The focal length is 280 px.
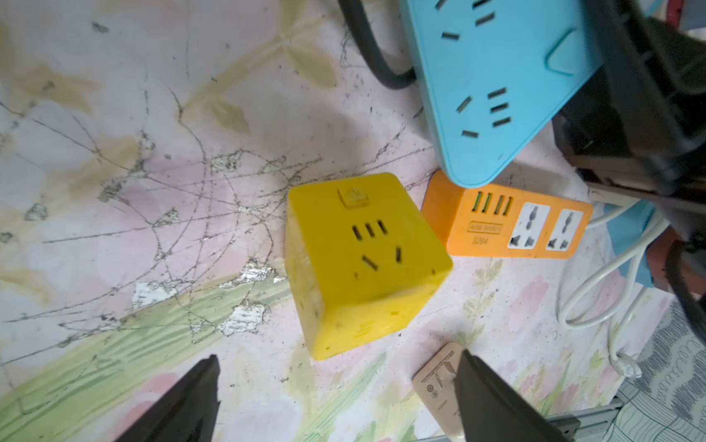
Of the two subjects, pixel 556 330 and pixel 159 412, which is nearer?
pixel 159 412

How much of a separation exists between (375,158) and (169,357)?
167 mm

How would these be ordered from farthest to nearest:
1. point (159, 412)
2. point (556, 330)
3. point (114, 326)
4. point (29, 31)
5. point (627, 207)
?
point (556, 330), point (627, 207), point (114, 326), point (29, 31), point (159, 412)

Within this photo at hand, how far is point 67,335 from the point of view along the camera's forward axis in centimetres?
13.3

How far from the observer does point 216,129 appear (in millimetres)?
133

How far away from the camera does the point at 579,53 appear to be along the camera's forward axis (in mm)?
119

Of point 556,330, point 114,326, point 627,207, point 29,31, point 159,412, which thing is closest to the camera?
point 159,412

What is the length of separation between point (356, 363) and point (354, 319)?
138 millimetres

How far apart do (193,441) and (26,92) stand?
0.135 metres

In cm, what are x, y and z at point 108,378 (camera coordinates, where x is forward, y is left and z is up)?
(14.7, 13.5, -8.1)

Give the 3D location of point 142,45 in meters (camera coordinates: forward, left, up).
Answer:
(0.111, 0.089, 0.069)

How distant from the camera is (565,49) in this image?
119 mm

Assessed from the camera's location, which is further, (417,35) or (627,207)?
(627,207)

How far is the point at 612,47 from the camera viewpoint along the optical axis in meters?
0.108

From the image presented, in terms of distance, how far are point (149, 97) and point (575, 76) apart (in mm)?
185

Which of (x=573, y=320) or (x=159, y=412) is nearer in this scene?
(x=159, y=412)

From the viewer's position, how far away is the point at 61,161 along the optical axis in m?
0.111

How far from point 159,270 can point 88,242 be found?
32 mm

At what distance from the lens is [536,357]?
37.5cm

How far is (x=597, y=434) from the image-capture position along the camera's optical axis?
612 millimetres

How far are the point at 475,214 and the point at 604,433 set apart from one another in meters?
0.772

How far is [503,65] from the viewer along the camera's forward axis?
0.126m

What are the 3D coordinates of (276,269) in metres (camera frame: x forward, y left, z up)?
(0.172, 0.048, -0.028)
